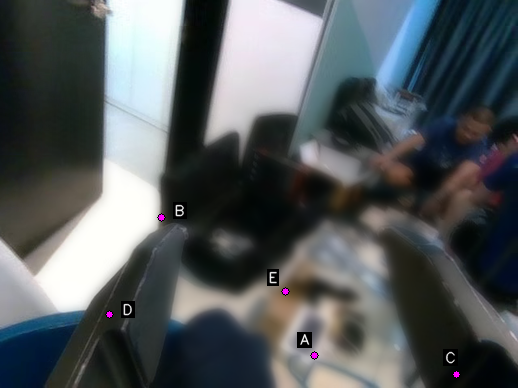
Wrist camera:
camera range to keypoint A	106.9 cm
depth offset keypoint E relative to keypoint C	102.8 cm
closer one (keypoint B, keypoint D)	Keypoint D
